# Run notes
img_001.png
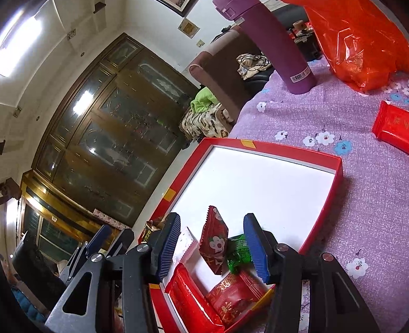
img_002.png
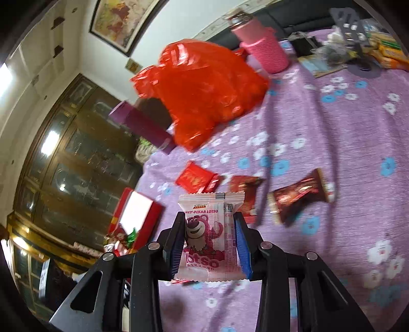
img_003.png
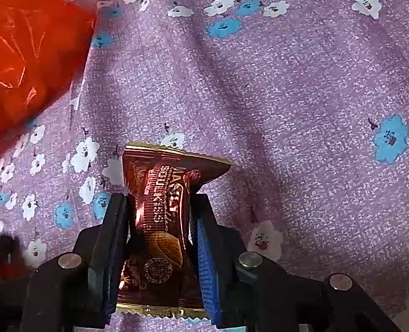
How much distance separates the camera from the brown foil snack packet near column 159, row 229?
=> approximately 0.4ft
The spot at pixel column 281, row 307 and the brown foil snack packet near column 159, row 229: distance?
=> approximately 0.2ft
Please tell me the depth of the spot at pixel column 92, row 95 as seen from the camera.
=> approximately 0.7ft
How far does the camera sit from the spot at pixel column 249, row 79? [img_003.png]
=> approximately 0.6ft
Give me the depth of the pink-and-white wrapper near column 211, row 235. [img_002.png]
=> approximately 0.3ft
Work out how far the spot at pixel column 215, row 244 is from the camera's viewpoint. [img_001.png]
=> approximately 0.4ft
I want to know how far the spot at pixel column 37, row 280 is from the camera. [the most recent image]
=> approximately 0.2ft
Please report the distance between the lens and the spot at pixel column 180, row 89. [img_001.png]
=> approximately 9.9ft
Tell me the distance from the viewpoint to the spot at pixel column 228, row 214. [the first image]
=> approximately 0.7ft
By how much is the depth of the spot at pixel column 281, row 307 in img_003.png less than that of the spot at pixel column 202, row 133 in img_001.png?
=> 7.0ft
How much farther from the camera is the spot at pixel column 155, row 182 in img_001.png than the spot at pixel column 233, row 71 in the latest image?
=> 9.4ft
